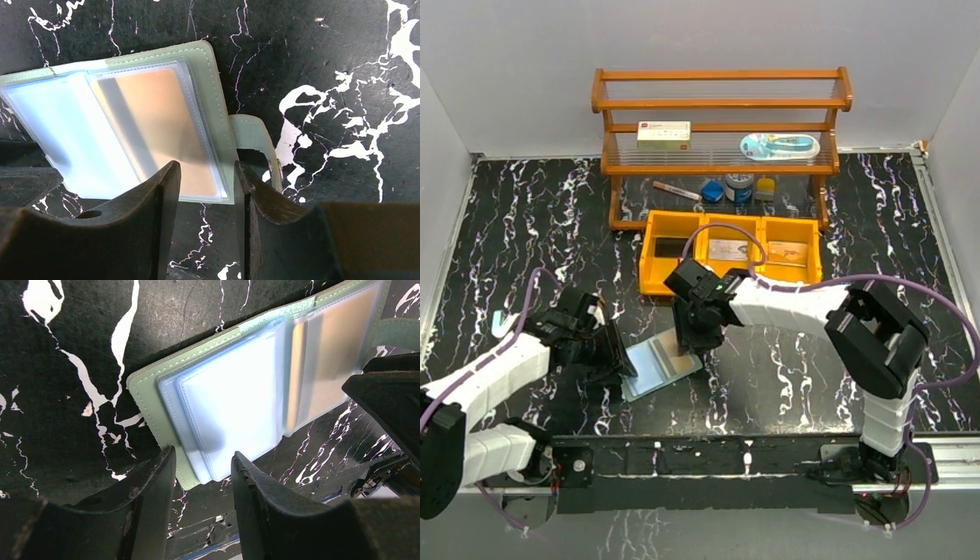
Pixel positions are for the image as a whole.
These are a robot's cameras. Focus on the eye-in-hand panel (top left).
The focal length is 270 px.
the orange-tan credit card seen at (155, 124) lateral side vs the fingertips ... left
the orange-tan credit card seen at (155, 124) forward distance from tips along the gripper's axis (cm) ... 2.2
